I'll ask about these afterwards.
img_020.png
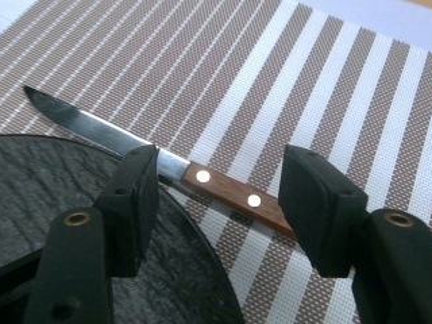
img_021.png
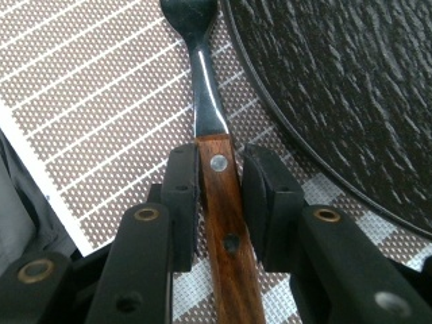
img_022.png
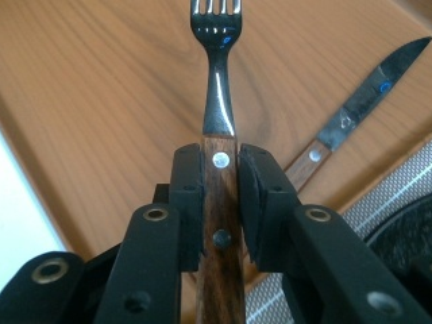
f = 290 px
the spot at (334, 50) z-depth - 19.2cm.
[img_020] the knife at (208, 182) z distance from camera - 14.5cm.
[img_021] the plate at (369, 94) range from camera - 11.0cm.
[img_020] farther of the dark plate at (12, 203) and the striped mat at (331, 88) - The striped mat.
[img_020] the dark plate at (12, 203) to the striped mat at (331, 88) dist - 18.5cm.
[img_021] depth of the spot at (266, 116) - 11.9cm.
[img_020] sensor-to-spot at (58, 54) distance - 17.9cm.
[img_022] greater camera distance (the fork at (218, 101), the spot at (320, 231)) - The fork at (218, 101).
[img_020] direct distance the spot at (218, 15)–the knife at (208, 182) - 12.4cm.
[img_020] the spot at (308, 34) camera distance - 19.8cm.
